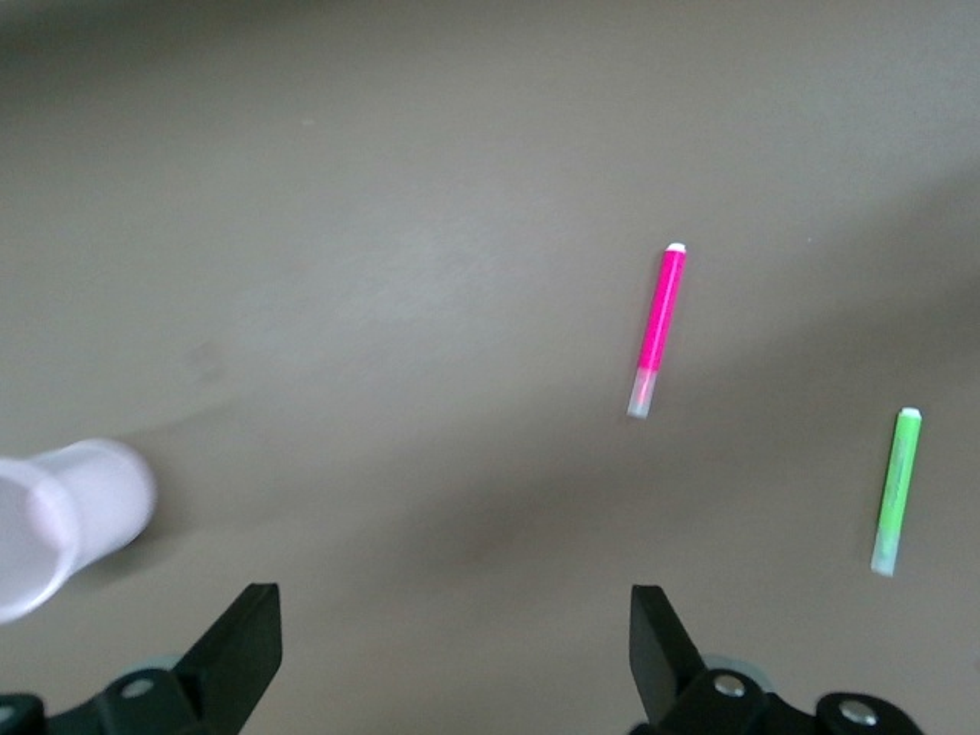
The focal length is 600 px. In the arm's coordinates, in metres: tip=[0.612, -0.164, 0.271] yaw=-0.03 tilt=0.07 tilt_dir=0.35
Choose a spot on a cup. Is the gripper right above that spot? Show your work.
Cup: pixel (77, 501)
Going straight down, the gripper lands at: (458, 435)
Error right in the picture ~ -0.224 m
Error up in the picture ~ -0.020 m
Picture right, in the arm's axes = (cos(yaw), sin(yaw)) = (cos(-0.03), sin(-0.03)) = (1.000, -0.030)
Picture up, in the arm's axes = (-sin(yaw), cos(yaw)) = (0.030, 1.000)
Move = error right * picture right + error up * picture up = -0.224 * (1.000, -0.030) + (-0.020) * (0.030, 1.000) = (-0.225, -0.013) m
Target = tip + move = (0.612, -0.164) + (-0.225, -0.013) = (0.387, -0.177) m
Length of the move = sqrt((-0.225)**2 + (-0.013)**2) = 0.225 m
Lined up (within 0.02 m)? 0.225 >= 0.02, so no
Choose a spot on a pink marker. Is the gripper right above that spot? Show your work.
Pink marker: pixel (671, 268)
Going straight down, the gripper lands at: (458, 435)
Error right in the picture ~ 0.160 m
Error up in the picture ~ 0.121 m
Picture right, in the arm's axes = (cos(yaw), sin(yaw)) = (cos(-0.03), sin(-0.03)) = (1.000, -0.030)
Picture up, in the arm's axes = (-sin(yaw), cos(yaw)) = (0.030, 1.000)
Move = error right * picture right + error up * picture up = 0.160 * (1.000, -0.030) + 0.121 * (0.030, 1.000) = (0.164, 0.116) m
Target = tip + move = (0.612, -0.164) + (0.164, 0.116) = (0.776, -0.048) m
Length of the move = sqrt(0.164**2 + 0.116**2) = 0.201 m
Lined up (within 0.02 m)? 0.201 >= 0.02, so no
